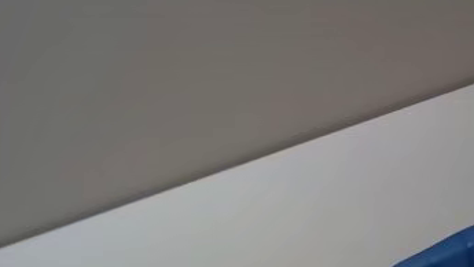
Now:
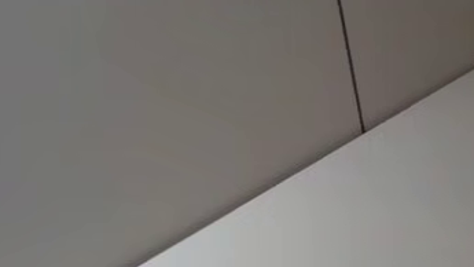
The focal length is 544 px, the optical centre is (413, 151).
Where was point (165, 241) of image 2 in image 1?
[405, 100]
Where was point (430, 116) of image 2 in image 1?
out of view
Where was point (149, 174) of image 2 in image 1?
[405, 32]
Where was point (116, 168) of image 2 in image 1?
[380, 20]
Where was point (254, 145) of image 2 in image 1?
out of view
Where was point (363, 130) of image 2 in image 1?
out of view
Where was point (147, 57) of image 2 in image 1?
out of view
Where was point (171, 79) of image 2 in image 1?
out of view
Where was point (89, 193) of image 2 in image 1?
[356, 38]
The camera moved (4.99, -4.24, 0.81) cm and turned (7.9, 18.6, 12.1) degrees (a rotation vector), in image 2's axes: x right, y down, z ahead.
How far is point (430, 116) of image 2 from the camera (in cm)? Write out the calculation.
In image 1: out of view, so can't triangulate
Estimated depth ≈ 69.1 cm
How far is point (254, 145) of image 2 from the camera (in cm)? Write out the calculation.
In image 1: out of view, so can't triangulate
Estimated depth ≈ 56.4 cm
